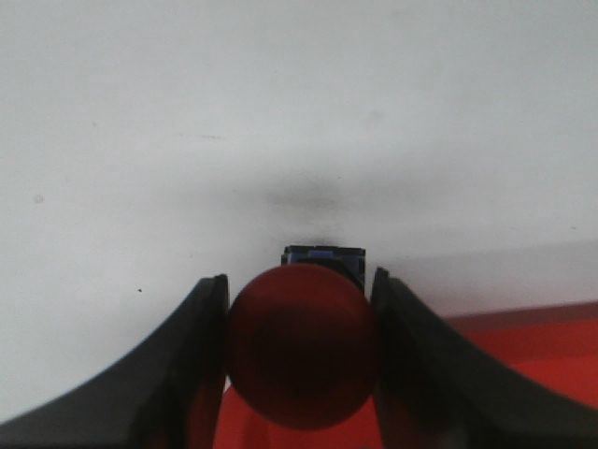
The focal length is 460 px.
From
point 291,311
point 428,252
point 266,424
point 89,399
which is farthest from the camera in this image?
point 428,252

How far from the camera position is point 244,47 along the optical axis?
228 mm

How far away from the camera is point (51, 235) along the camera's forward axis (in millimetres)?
216

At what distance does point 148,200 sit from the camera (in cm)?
22.0

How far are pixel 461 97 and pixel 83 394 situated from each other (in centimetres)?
21.8

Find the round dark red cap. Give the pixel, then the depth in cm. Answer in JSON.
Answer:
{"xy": [301, 345], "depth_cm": 10.3}

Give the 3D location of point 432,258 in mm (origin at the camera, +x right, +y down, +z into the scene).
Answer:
(66, 27, 228)

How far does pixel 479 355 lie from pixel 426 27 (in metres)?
0.196

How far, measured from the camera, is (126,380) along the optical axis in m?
0.072

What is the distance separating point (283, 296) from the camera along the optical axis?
0.347ft

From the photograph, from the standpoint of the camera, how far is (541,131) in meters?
0.237

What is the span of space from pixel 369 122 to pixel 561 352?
0.440 ft

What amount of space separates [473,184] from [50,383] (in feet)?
0.730

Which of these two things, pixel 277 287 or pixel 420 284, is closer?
pixel 277 287

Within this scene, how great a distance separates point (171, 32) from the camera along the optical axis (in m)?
0.225

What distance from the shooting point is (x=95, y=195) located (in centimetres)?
21.8

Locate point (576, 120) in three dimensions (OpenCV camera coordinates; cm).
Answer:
(14.3, -4.3, 23.8)

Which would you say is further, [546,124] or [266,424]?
[546,124]
